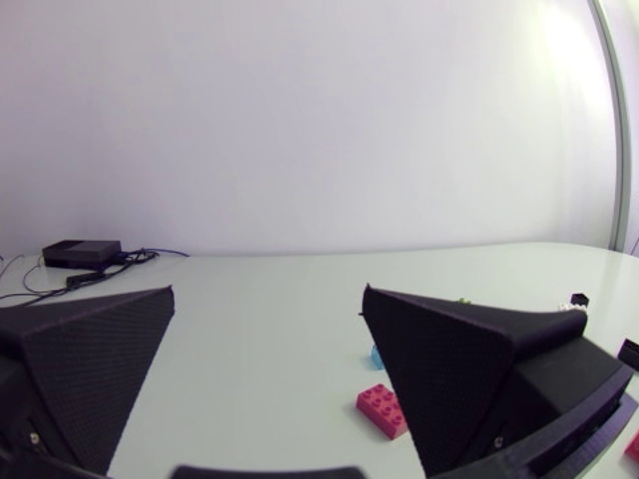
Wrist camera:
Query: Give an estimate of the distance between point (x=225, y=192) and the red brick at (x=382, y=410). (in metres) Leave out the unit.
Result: 0.651
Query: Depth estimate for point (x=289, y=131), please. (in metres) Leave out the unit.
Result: 0.725
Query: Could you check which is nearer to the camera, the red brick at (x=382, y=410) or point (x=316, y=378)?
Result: red brick at (x=382, y=410)
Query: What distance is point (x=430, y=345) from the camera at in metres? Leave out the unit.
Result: 0.073
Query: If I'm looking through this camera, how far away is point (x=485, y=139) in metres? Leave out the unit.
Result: 0.772
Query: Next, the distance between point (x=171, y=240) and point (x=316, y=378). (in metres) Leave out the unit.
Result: 0.621
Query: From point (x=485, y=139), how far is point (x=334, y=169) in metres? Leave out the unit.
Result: 0.478
